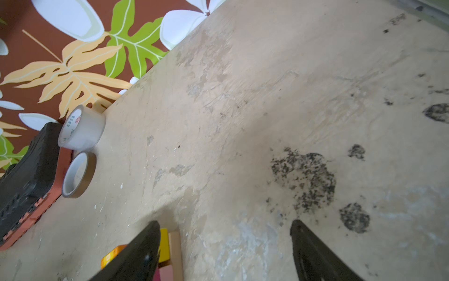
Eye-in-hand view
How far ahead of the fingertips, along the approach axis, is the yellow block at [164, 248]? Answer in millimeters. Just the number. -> 36
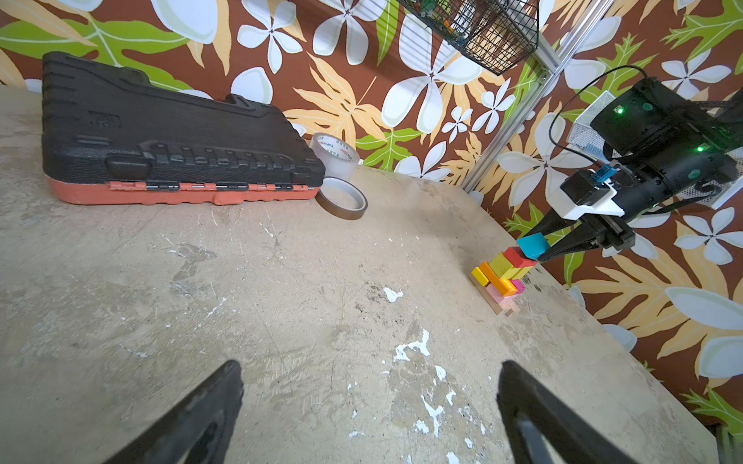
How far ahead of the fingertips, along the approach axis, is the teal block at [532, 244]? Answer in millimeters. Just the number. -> 275
